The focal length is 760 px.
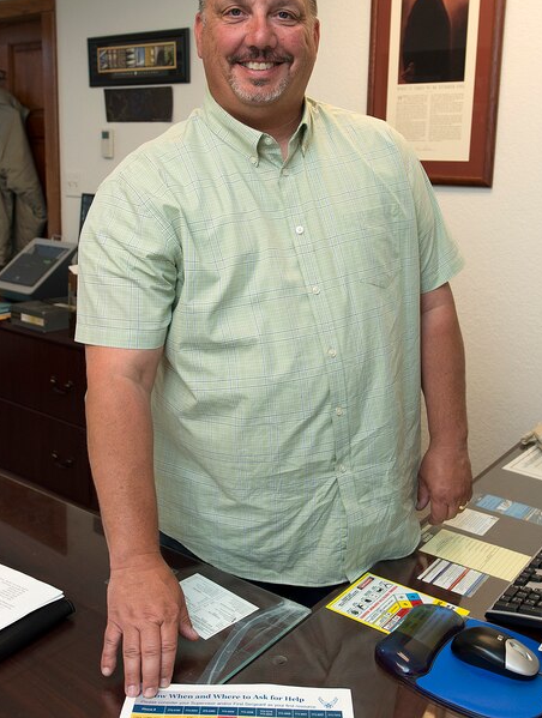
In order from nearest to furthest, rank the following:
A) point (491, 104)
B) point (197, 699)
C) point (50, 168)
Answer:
point (197, 699), point (491, 104), point (50, 168)

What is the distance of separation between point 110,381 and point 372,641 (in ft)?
1.80

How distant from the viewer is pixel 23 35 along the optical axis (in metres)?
4.16

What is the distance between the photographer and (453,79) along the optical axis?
2.44 meters

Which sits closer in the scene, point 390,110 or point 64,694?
point 64,694

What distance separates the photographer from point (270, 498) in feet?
4.21

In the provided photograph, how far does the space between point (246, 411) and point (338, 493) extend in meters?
0.22

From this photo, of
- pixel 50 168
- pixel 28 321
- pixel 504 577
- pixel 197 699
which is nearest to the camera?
pixel 197 699

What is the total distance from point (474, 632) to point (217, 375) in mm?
548

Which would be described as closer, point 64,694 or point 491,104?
point 64,694

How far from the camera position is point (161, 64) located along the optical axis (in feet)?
10.8

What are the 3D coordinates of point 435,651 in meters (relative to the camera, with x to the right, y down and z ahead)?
(0.22, 0.39, 1.01)

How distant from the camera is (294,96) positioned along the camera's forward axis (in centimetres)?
134

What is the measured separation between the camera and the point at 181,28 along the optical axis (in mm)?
3232

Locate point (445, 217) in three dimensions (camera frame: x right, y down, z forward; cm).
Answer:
(58, -47, 255)

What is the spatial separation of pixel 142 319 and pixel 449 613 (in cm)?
63

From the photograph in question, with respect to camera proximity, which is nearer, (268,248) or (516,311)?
(268,248)

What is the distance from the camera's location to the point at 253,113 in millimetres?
1320

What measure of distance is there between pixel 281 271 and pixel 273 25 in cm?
42

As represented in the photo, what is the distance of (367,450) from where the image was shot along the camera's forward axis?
1310mm

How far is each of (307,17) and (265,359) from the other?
611 millimetres

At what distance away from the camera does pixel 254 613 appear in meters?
1.15

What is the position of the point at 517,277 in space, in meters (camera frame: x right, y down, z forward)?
(0.79, -0.26, 2.43)
